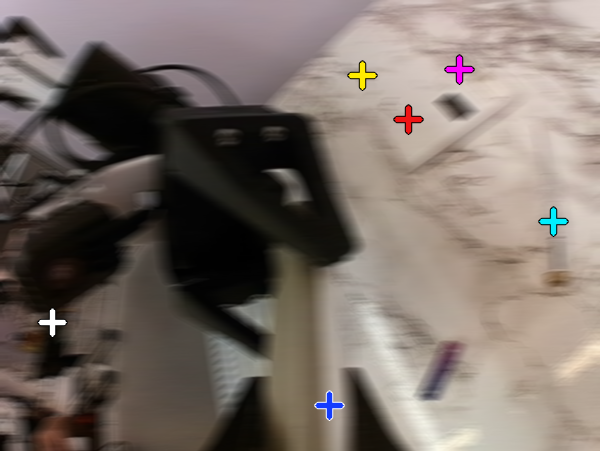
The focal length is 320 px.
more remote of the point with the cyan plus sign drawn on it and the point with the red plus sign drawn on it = the point with the red plus sign drawn on it
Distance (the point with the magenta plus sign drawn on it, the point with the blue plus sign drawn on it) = 35.2 cm
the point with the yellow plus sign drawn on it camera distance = 40.9 cm
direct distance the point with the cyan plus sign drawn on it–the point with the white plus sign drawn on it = 328.4 cm
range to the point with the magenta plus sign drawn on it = 29.2 cm
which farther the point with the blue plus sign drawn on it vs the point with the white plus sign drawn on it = the point with the white plus sign drawn on it
